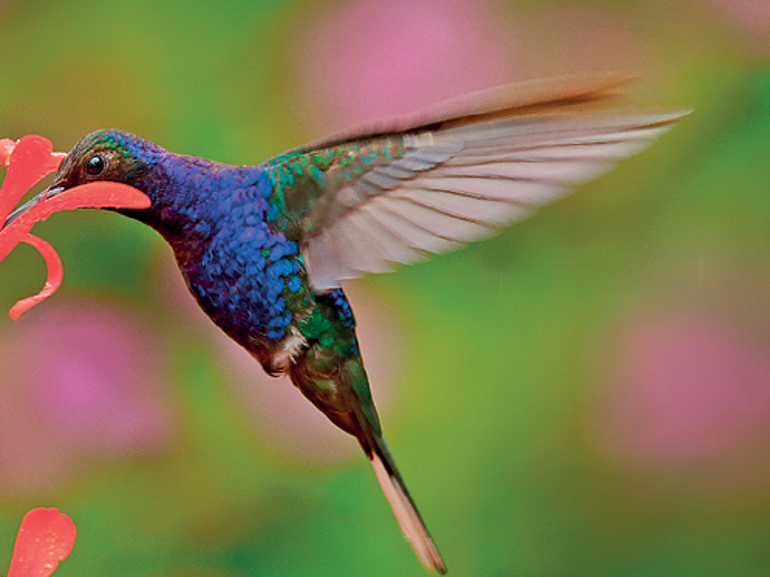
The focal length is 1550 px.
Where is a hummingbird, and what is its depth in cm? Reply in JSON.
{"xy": [361, 223], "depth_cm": 36.0}
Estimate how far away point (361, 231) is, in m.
0.360
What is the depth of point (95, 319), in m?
0.523
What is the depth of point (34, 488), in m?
0.525
